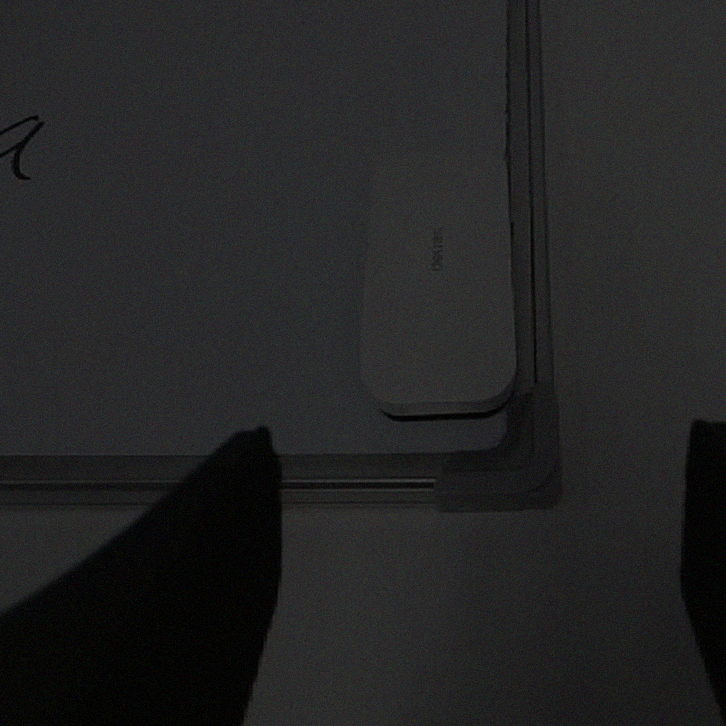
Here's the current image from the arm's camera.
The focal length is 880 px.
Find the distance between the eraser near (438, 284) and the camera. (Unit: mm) 373 mm.
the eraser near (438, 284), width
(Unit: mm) 65 mm.
